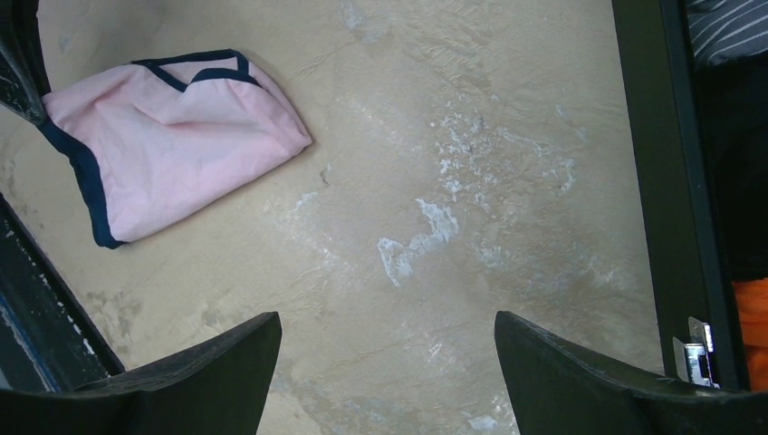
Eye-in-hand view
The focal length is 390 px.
<question>Is the left half of the image free of the part of the grey-striped cloth at <726, 22>?</question>
<answer>yes</answer>
<question>Is the right half of the image free of the pink fabric at <179, 144>?</question>
<answer>yes</answer>
